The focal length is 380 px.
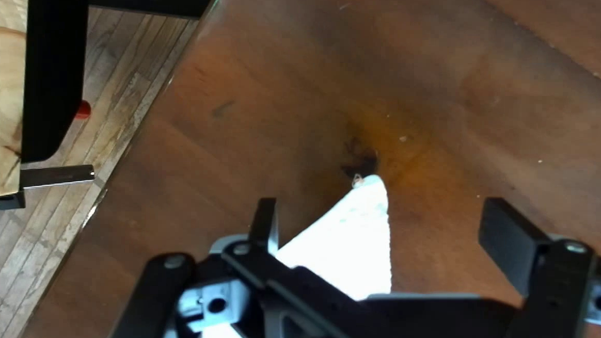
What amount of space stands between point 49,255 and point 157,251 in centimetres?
120.9

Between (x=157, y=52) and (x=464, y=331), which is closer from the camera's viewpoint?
(x=464, y=331)

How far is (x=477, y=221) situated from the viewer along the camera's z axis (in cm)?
19.4

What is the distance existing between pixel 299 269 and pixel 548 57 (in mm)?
164

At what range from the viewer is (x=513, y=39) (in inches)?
7.09

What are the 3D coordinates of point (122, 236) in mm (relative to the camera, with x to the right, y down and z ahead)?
(-110, 42, 236)

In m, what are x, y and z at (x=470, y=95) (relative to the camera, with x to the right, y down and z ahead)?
(0.085, -0.037, 0.187)

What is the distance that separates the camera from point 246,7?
0.204 metres

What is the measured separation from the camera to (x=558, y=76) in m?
0.178

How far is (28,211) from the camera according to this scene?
3.930 ft

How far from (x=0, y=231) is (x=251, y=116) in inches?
55.19

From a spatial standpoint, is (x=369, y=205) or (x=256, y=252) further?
(x=369, y=205)

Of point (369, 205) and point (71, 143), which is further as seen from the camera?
point (71, 143)

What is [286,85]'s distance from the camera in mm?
205

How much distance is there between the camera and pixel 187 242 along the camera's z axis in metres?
0.228

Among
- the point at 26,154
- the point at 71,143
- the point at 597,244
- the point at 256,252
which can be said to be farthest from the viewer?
the point at 71,143

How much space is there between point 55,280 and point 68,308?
0.065 feet

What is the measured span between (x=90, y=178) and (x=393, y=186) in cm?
35.2

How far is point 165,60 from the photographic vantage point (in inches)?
39.80

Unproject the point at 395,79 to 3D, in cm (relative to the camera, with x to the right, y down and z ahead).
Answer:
(4.9, -4.6, 19.3)

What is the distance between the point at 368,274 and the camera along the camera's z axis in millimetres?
204

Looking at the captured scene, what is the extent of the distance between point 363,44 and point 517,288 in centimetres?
13.1

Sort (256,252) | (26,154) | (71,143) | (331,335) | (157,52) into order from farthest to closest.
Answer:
(71,143) > (157,52) > (26,154) > (256,252) > (331,335)
